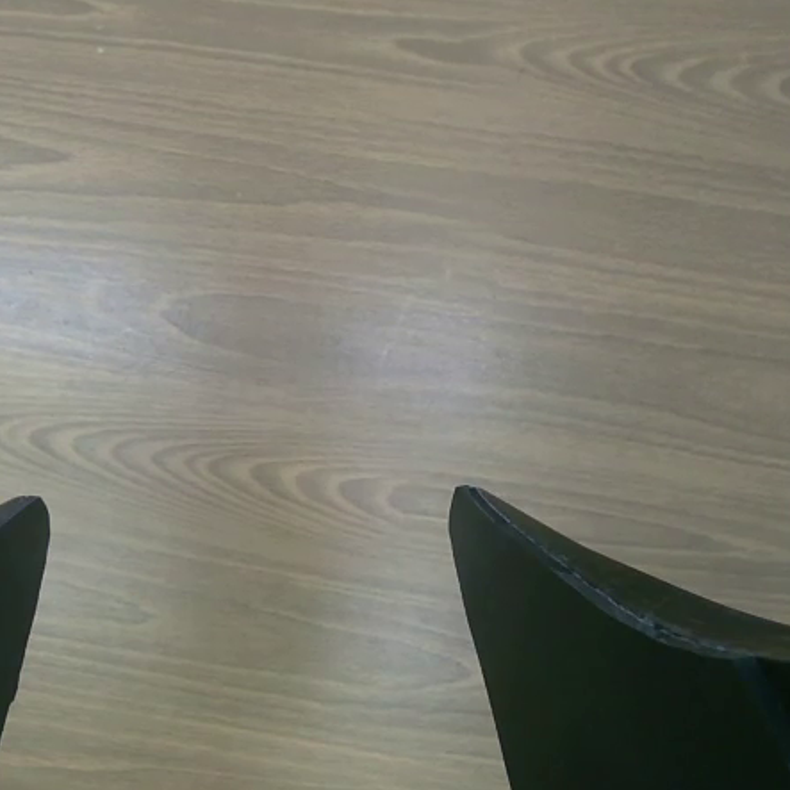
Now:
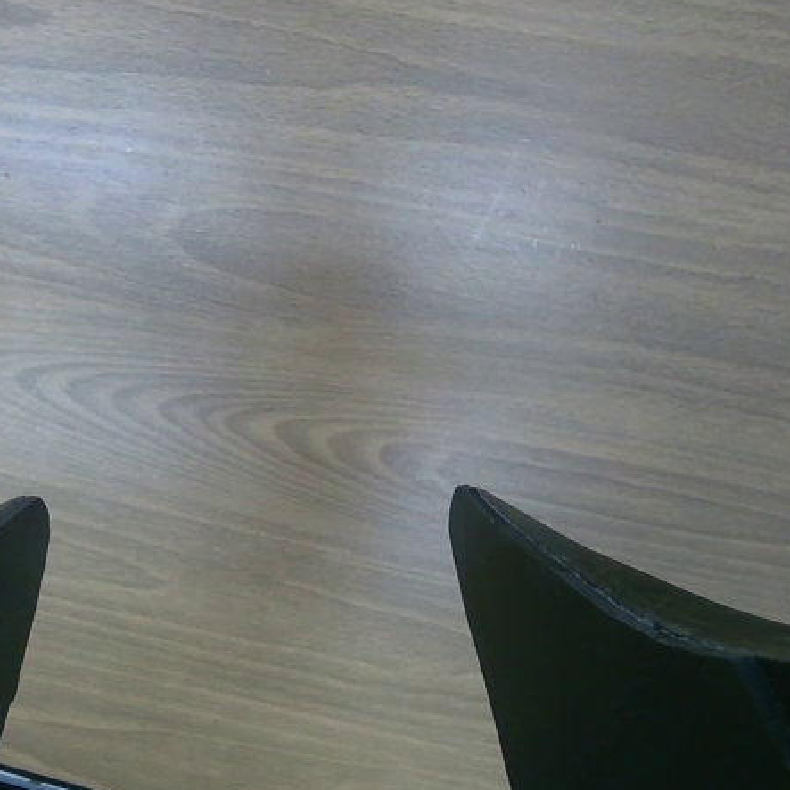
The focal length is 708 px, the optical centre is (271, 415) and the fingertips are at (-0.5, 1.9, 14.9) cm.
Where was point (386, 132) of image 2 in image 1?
[330, 235]
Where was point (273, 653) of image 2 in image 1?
[254, 679]
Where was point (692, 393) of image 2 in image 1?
[582, 426]
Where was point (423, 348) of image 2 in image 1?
[369, 399]
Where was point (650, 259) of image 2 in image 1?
[536, 324]
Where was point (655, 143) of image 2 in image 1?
[528, 240]
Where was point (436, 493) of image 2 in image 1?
[387, 520]
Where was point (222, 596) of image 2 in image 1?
[206, 626]
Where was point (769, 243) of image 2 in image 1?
[620, 309]
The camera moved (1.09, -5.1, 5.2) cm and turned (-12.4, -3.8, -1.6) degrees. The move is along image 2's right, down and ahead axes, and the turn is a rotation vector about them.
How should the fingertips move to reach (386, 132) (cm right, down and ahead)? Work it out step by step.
Same point in image 1: (330, 235)
Lens distortion: small
With the camera's turn undone = (330, 235) rotated by (12.4, 3.8, 1.6) degrees = (393, 60)
Shift in y = 60 − 132 = -72 px
Pixels from centre = 60 − 415 = -355 px
Depth = (focal length × move down − pixels from centre × move ahead) ÷ shift = (708 × (-5.1) − (-355) × 5.2) ÷ (-72) = (-3610.8 − (-1846)) ÷ (-72) = -1764.8 ÷ (-72) = 24.5 cm
Right of the camera = (x − centre x) × depth ÷ focal length = (386 − 271) × 24.5 ÷ 708 = 4.0 cm
Down from the camera = (y − centre y) × depth ÷ focal length = (132 − 415) × 24.5 ÷ 708 = -9.8 cm
From the fingertips = (right, down, depth) − fingertips = (4.0, -9.8, 24.5) − (-0.5, 1.9, 14.9) = (4.5, -11.7, 9.6) cm
Would the fingertips close on that exact spot? no
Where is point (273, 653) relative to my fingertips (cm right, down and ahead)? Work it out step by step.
Same point in image 1: (254, 679)
Lens distortion: small
With the camera's turn undone = (254, 679) rotated by (12.4, 3.8, 1.6) degrees = (296, 515)
Shift in y = 515 − 653 = -138 px
Pixels from centre = 515 − 415 = 100 px
Depth = (focal length × move down − pixels from centre × move ahead) ÷ shift = (708 × (-5.1) − 100 × 5.2) ÷ (-138) = (-3610.8 − 520) ÷ (-138) = -4130.8 ÷ (-138) = 29.9 cm
Right of the camera = (x − centre x) × depth ÷ focal length = (273 − 271) × 29.9 ÷ 708 = 0.1 cm
Down from the camera = (y − centre y) × depth ÷ focal length = (653 − 415) × 29.9 ÷ 708 = 10.1 cm
From the fingertips = (right, down, depth) − fingertips = (0.1, 10.1, 29.9) − (-0.5, 1.9, 14.9) = (0.6, 8.2, 15.0) cm
Would the fingertips close on that exact spot? no
